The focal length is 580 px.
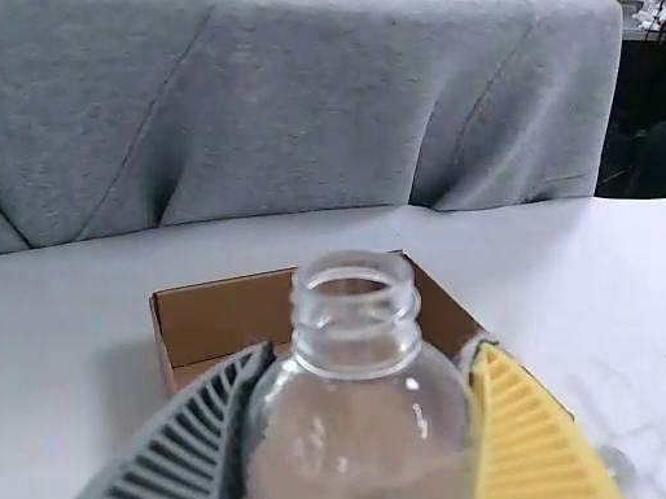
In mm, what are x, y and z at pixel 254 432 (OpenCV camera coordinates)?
(-14, 32, 103)

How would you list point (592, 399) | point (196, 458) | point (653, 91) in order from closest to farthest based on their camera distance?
point (196, 458)
point (592, 399)
point (653, 91)

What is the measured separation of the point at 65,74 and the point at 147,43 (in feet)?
0.183

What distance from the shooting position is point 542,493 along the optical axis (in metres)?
0.082

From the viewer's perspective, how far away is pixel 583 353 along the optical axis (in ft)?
1.200

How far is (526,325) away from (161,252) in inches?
11.70

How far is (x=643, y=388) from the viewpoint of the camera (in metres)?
0.335

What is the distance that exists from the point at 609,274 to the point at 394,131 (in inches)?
8.05

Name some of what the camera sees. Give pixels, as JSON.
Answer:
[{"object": "open cardboard box", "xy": [224, 315]}, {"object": "clear bottle", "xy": [359, 451]}]

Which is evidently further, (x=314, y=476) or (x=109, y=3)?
(x=109, y=3)

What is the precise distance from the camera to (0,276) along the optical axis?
1.494ft

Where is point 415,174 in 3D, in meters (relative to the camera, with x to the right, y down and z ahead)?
(0.076, -0.069, 0.543)

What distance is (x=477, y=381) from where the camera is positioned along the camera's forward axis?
4.38 inches

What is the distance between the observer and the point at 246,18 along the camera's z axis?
387 mm

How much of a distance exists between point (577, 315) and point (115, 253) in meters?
0.363

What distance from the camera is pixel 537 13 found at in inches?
18.10

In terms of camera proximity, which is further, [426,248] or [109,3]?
[426,248]

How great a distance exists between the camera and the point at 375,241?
507mm
